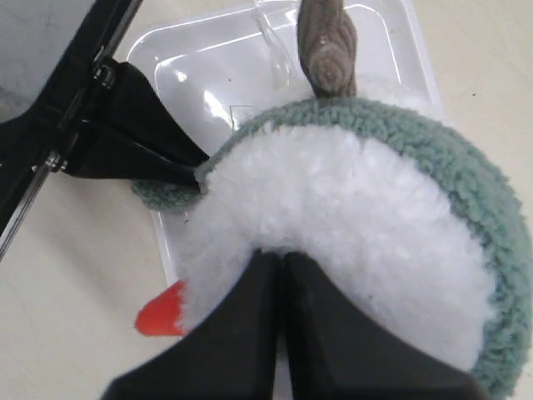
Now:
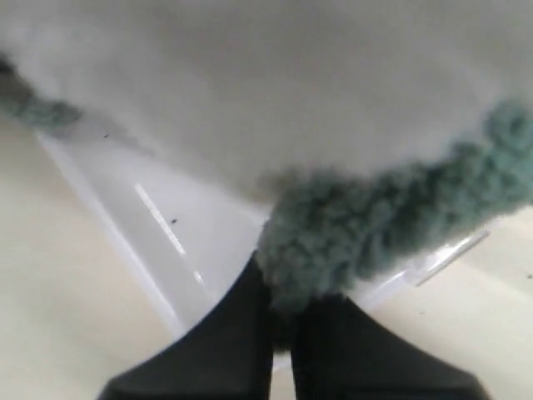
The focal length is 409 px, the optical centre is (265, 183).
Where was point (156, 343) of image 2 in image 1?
hidden
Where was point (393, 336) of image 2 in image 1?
on the gripper
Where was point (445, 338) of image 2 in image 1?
out of view
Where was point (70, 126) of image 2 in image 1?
[166, 215]
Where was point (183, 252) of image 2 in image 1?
hidden
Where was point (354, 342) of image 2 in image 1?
on the gripper
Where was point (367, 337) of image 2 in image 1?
on the gripper
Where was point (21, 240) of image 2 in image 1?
[107, 277]
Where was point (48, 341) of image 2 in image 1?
[102, 349]
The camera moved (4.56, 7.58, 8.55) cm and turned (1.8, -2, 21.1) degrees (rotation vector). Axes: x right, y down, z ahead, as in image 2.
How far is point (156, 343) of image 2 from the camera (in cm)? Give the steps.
Same point in image 1: hidden, so can't triangulate
Depth by eye ≈ 17.9 cm
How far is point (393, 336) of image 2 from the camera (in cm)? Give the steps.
Same point in image 1: it moves with the camera, so can't triangulate
Depth by eye ≈ 7.1 cm
